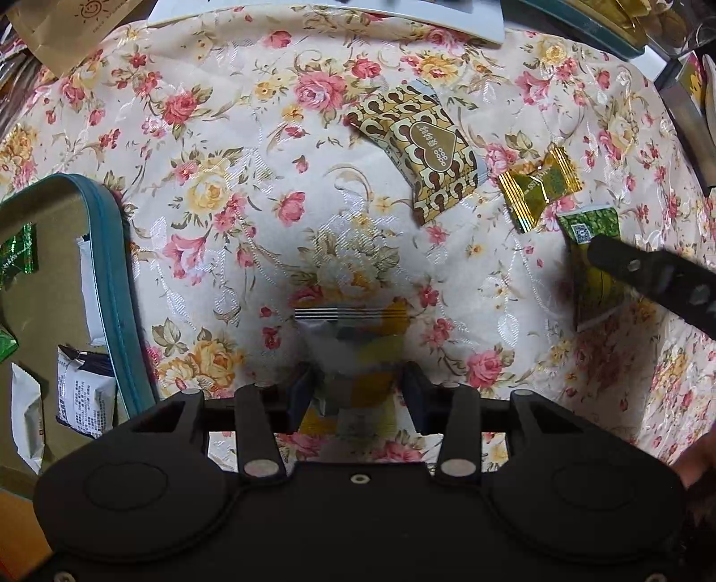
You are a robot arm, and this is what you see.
Tell me the distance from the viewpoint to the spot at [597, 118]. Measure in mm.
Answer: 166 mm
Which is nearest the camera out of the spot at [582, 512] and the spot at [496, 262]?
Answer: The spot at [582, 512]
In this picture, how far from the camera is the spot at [507, 360]? Measure in mm.
Answer: 175 mm
the camera and the spot at [457, 305] less than 120 mm apart?
Answer: No
What distance is the spot at [296, 180] from the camera at? Measure in mm.
Answer: 160 mm
